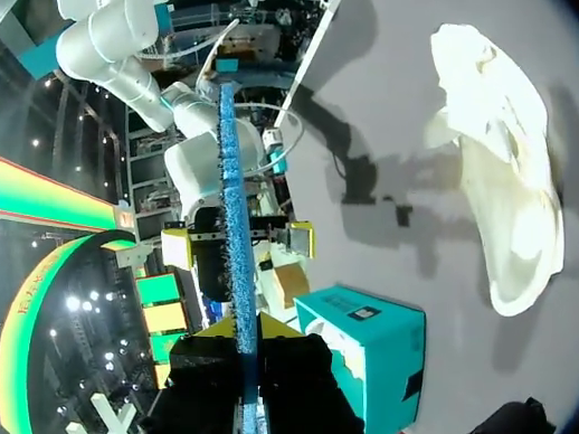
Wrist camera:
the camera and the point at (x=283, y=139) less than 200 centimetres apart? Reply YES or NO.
YES

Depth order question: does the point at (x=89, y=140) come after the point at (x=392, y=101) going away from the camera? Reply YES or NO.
YES

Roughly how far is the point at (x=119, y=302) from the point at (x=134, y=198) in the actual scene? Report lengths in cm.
451.5

